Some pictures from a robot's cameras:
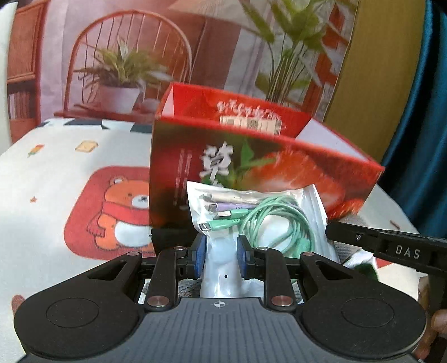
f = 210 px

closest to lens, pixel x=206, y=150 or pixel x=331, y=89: pixel x=206, y=150
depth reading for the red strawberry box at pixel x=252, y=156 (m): 0.191
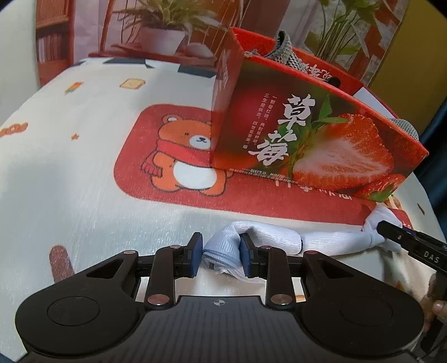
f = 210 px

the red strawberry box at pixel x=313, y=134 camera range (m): 0.183
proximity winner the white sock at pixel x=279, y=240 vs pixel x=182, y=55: white sock at pixel x=279, y=240
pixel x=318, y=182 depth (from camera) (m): 0.235
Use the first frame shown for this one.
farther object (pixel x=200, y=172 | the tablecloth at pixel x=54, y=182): tablecloth at pixel x=54, y=182
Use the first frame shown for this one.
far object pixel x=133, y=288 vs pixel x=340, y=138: pixel x=340, y=138
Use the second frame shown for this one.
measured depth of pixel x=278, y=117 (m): 0.171
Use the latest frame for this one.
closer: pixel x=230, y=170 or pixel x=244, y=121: pixel x=244, y=121
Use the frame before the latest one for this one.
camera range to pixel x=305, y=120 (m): 0.409
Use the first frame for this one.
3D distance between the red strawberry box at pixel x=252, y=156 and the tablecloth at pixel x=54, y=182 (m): 0.271
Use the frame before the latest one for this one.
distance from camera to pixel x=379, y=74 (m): 0.539
